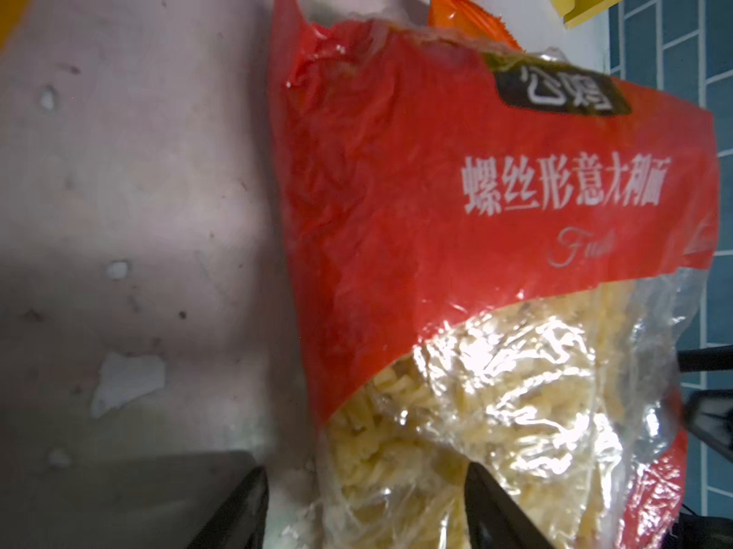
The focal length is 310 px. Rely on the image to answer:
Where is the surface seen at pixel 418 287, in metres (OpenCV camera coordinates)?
(0.013, 0.003, 0.076)

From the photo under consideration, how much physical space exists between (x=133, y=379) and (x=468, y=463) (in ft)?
0.304

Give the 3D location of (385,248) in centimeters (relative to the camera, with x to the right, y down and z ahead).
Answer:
(0.5, -0.5, 7.7)

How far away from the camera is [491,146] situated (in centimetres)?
8.5

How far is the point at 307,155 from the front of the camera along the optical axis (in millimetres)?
83

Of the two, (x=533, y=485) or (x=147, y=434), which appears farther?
(x=533, y=485)

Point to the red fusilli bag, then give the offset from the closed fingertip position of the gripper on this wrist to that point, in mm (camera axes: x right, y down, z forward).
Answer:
[460,214], offset (26, -73, -8)

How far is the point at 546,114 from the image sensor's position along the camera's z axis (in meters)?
0.092

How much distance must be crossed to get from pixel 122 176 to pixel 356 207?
0.193 feet

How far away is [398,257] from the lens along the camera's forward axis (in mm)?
77

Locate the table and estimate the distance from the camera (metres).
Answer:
(102, 190), 0.076 metres

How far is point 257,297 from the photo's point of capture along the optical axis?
9.8 cm

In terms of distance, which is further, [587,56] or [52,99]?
[587,56]

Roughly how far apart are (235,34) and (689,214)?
0.560 feet

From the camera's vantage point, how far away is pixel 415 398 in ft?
0.264

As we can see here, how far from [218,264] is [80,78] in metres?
0.049

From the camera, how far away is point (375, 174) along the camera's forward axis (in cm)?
7.9

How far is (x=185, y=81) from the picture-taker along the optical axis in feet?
0.295

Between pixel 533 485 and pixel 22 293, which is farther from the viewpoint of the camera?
pixel 533 485
